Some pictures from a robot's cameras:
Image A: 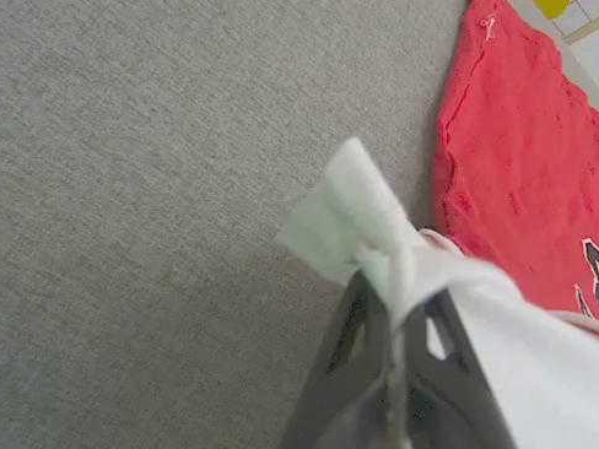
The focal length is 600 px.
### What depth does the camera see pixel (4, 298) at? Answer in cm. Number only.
16.9

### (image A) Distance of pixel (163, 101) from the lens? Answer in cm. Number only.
20.7

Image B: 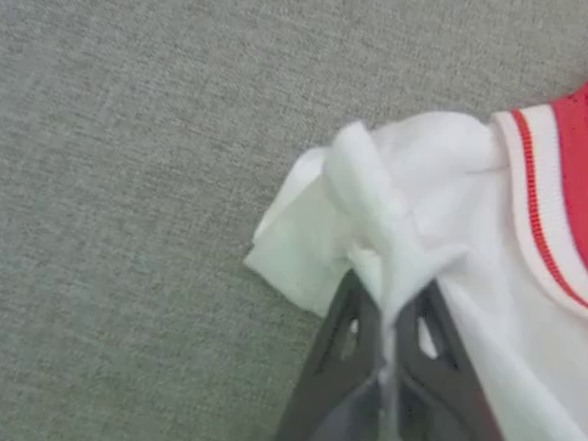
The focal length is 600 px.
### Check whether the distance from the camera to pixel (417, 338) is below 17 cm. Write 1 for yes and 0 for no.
1

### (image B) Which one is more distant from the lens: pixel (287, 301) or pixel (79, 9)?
pixel (79, 9)

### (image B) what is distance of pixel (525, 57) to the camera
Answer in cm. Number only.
16.6

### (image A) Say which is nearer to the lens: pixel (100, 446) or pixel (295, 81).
pixel (100, 446)

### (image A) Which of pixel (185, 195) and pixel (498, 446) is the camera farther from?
pixel (185, 195)

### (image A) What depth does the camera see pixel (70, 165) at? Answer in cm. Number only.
18.5

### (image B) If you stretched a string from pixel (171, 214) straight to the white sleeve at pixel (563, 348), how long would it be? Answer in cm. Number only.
9.2

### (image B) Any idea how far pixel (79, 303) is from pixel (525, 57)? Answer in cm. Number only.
13.4

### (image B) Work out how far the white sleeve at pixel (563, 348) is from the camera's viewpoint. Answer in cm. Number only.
12.3

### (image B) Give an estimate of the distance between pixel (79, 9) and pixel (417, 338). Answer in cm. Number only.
12.2

